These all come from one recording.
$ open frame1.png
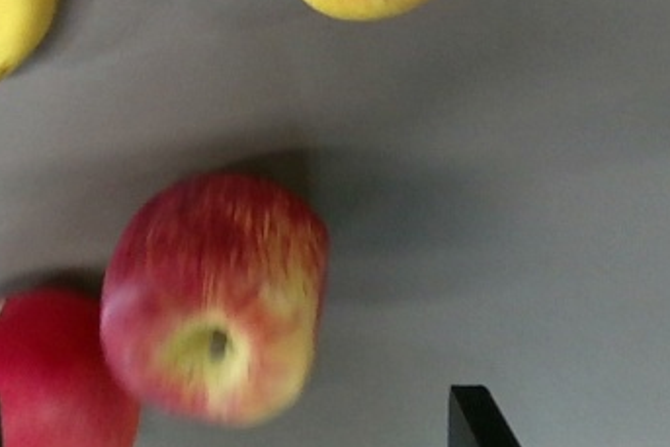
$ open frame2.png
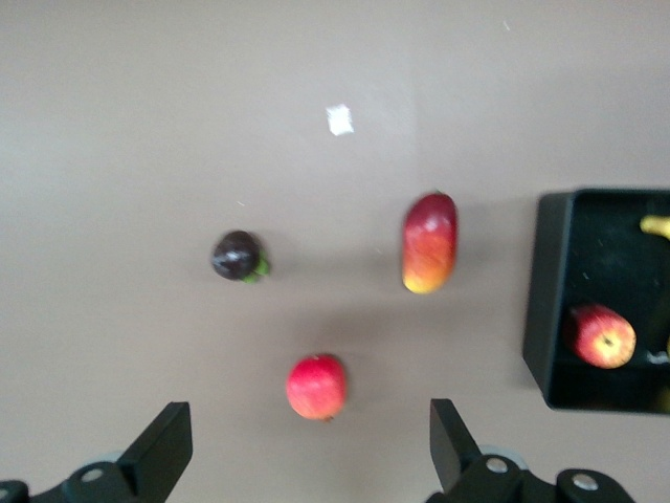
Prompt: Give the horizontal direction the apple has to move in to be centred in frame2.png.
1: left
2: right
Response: 1

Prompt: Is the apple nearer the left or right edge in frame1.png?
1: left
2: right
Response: 1

